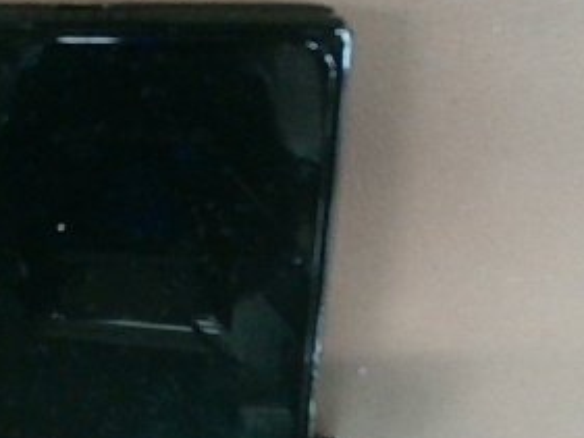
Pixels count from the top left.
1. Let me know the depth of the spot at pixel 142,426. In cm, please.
Maybe 13.0 cm.
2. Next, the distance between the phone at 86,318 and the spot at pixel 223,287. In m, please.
~0.021 m
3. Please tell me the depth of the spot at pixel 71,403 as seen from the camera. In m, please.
It's about 0.127 m away.
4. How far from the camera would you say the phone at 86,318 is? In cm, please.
About 12.0 cm from the camera.
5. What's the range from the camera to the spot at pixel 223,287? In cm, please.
I'd say 12.0 cm.
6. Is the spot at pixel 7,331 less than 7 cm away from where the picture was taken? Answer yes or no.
No
